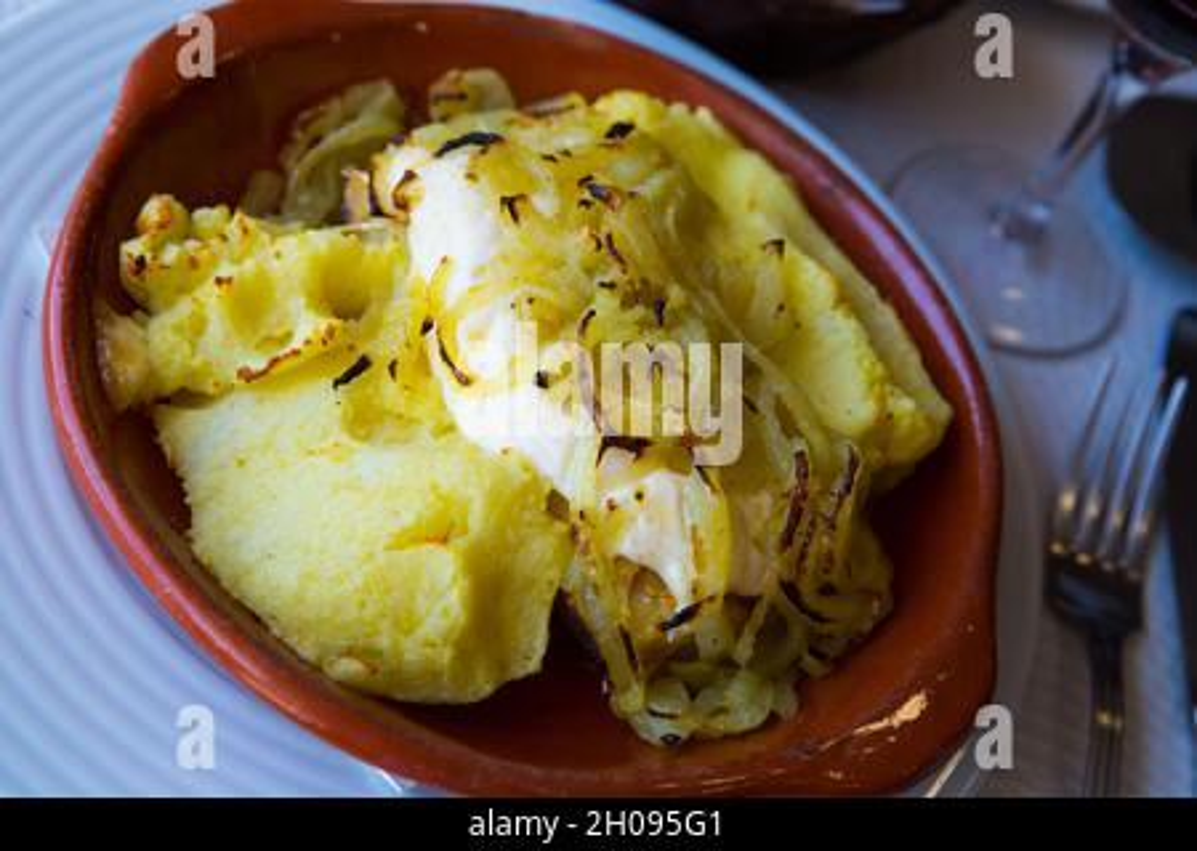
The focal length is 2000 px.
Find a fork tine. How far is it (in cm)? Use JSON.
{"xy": [1153, 477], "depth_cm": 51.0}
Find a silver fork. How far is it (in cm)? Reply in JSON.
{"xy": [1107, 546], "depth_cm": 49.8}
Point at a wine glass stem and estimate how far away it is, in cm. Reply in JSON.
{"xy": [1067, 155], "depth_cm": 57.8}
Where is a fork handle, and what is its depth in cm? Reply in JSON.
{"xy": [1105, 716], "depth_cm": 48.2}
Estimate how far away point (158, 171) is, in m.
0.45
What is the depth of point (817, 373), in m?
0.45
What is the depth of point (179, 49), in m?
0.45
